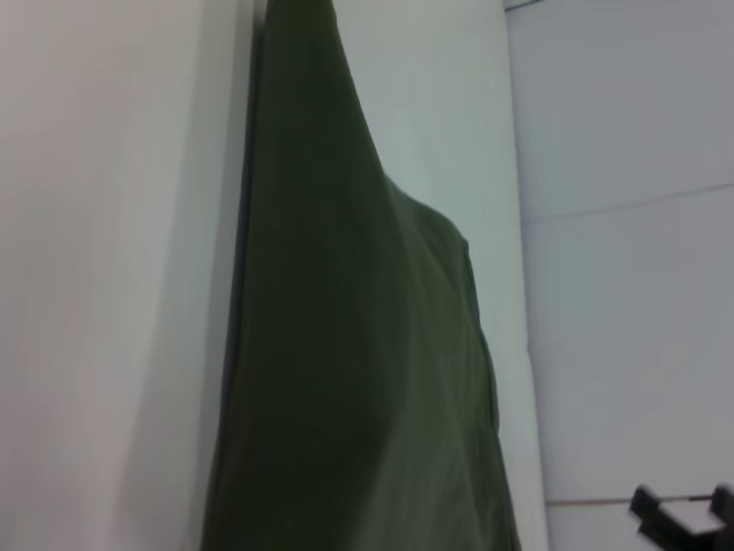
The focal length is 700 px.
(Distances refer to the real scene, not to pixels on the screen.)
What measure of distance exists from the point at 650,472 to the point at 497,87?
1.665 ft

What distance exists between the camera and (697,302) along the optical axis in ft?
2.719

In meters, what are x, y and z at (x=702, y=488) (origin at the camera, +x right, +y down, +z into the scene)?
(0.366, 0.222, 0.752)

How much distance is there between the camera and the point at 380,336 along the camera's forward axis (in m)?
0.215

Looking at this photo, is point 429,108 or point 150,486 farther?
point 429,108

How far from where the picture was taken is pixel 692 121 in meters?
0.917

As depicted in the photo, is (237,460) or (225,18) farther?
(225,18)

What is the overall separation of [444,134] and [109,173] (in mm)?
440

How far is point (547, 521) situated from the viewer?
0.814 metres

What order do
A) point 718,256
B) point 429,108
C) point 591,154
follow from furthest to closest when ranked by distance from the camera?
point 591,154 → point 718,256 → point 429,108

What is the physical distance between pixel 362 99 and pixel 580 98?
2.305ft

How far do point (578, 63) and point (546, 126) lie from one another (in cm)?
10.8

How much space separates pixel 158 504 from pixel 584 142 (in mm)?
906

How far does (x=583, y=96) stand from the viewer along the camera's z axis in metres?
1.008

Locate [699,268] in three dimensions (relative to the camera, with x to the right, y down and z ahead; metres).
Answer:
(0.406, -0.014, 0.843)

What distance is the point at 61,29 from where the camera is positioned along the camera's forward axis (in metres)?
0.181

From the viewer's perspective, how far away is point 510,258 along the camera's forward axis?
33.67 inches

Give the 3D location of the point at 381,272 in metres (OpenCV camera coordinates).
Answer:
(0.007, -0.002, 0.222)

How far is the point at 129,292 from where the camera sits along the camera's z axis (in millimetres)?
190

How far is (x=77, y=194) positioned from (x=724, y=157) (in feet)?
2.907

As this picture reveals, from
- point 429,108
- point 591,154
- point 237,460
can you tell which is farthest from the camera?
point 591,154

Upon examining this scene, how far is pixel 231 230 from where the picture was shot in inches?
9.71

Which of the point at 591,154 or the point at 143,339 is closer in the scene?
the point at 143,339
